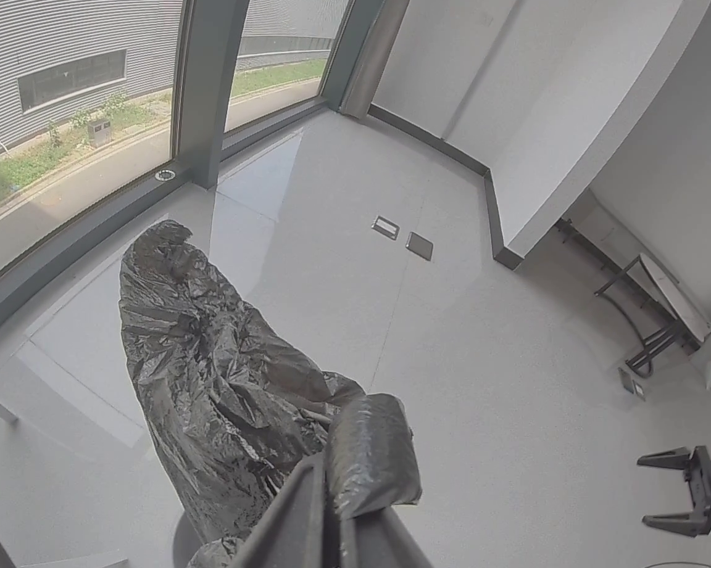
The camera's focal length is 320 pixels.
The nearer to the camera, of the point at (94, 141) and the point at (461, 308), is the point at (94, 141).
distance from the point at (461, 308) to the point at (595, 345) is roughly 3 feet
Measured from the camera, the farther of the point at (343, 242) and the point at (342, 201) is the point at (342, 201).
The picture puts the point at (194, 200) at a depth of 3 feet.
